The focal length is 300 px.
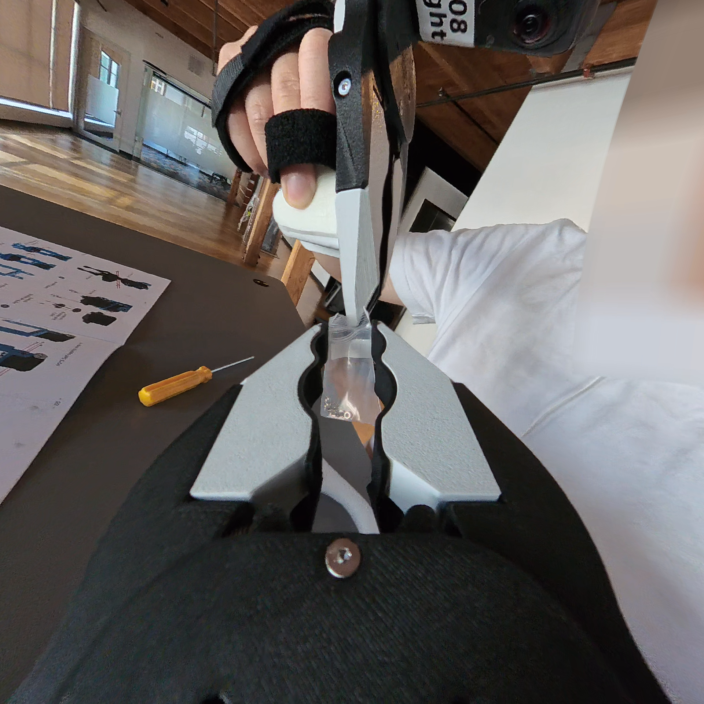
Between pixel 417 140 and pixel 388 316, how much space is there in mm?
2850

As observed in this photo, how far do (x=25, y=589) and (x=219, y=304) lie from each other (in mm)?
395

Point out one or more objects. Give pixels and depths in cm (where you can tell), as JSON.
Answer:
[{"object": "yellow screwdriver", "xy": [173, 387], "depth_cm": 26.3}, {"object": "small clear zip bag", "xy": [348, 377]}, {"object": "printed instruction sheet", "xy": [57, 323], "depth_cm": 28.1}]

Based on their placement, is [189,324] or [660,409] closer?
[660,409]

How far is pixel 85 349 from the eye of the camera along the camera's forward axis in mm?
260

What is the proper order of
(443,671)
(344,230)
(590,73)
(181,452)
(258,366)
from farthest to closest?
(590,73), (258,366), (344,230), (181,452), (443,671)

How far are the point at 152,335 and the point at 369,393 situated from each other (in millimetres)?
297

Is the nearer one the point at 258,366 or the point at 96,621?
the point at 96,621

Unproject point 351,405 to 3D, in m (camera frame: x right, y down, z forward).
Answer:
(0.000, 0.029, 0.161)

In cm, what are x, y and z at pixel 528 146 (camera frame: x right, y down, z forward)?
(149.6, -174.2, 250.3)

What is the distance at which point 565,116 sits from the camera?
2.29 metres

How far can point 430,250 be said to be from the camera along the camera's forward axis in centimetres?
39.3

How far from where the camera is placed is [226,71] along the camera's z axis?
15.0cm

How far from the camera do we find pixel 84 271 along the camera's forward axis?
383 mm

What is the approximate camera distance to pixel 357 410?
161 mm

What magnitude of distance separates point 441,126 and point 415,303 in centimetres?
557.9

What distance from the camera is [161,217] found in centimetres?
457.8

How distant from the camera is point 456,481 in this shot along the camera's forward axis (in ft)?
0.22
